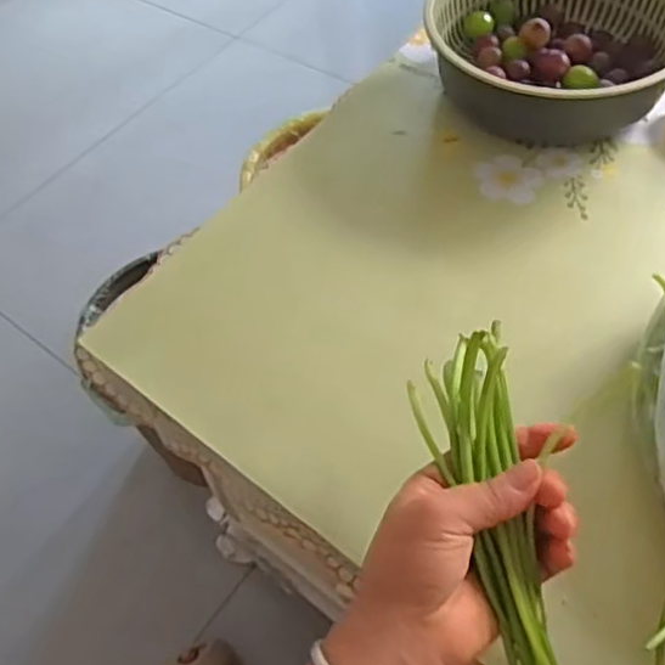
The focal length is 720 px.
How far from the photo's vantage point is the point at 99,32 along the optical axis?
5.441ft

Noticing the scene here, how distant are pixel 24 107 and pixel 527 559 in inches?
63.47

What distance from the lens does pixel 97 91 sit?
167.0 centimetres

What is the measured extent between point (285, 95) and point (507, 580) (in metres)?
1.692

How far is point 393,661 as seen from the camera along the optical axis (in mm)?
336

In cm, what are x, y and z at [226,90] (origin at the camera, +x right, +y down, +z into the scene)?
(-26.2, -60.0, 172.7)

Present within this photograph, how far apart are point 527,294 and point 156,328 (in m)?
0.275

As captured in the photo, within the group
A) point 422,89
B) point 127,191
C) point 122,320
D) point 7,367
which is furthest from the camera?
point 127,191

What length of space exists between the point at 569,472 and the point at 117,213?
1.347 m

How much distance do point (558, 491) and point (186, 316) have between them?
291 millimetres

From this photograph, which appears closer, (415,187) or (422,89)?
(415,187)

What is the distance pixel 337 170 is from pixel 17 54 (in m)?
1.376

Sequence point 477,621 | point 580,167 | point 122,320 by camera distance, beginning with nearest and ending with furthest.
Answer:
point 477,621, point 122,320, point 580,167

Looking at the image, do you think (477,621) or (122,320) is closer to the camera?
(477,621)

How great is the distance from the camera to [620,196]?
569mm

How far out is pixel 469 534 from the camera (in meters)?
0.354

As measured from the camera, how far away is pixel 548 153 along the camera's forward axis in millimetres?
595

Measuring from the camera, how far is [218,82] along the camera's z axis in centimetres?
170.0

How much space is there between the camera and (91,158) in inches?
58.68

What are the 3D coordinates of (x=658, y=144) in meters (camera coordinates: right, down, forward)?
(0.275, -0.160, 0.597)

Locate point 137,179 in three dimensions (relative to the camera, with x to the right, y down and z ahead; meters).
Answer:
(-0.445, -0.352, 1.612)

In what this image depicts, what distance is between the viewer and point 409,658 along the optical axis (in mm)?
336
